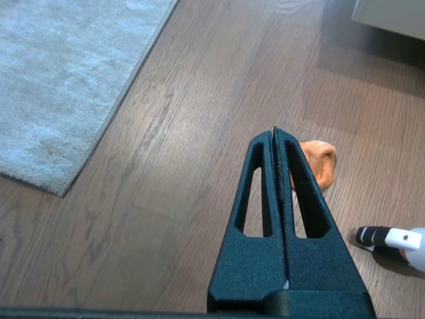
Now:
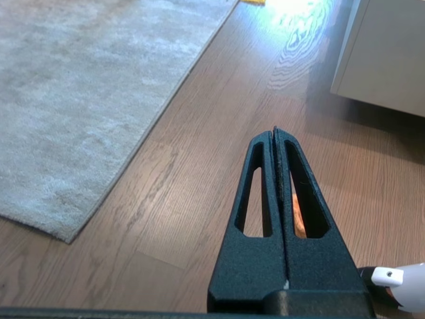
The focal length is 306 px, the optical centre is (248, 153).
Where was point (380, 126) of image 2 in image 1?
[406, 60]
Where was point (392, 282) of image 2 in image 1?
[408, 246]
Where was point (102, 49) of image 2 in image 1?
out of view
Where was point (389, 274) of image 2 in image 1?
[405, 237]
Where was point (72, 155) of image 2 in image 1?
[54, 98]
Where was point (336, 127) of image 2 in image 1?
[355, 61]
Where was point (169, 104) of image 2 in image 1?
[160, 33]
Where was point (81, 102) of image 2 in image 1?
[58, 32]
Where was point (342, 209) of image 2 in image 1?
[356, 158]
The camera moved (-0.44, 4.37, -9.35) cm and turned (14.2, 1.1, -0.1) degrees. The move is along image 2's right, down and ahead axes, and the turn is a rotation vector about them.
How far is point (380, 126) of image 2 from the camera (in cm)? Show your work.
Same point in image 1: (406, 60)
Lens distortion: small
Without the rotation = (406, 60) rotated by (-14.2, -1.1, 0.1) degrees = (392, 139)
Parallax in y = 139 - 126 = 13 px
Pixels from centre = 139 - 153 = -14 px
Depth = (focal length * move down - pixels from centre * move ahead) / parallax = (306 * 4.37 - (-14) * (-9.35)) / 13 = (1337.22 - 130.9) / 13 = 1206.32 / 13 = 92.8 cm
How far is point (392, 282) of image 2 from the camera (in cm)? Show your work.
Same point in image 1: (408, 246)
Lens distortion: small
Without the rotation = (408, 246) rotated by (-14.2, -1.1, 0.1) degrees = (418, 336)
Parallax in y = 336 - 282 = 54 px
Pixels from centre = 336 - 153 = 183 px
Depth = (focal length * move down - pixels from centre * move ahead) / parallax = (306 * 4.37 - 183 * (-9.35)) / 54 = (1337.22 - (-1711.05)) / 54 = 3048.27 / 54 = 56.4 cm
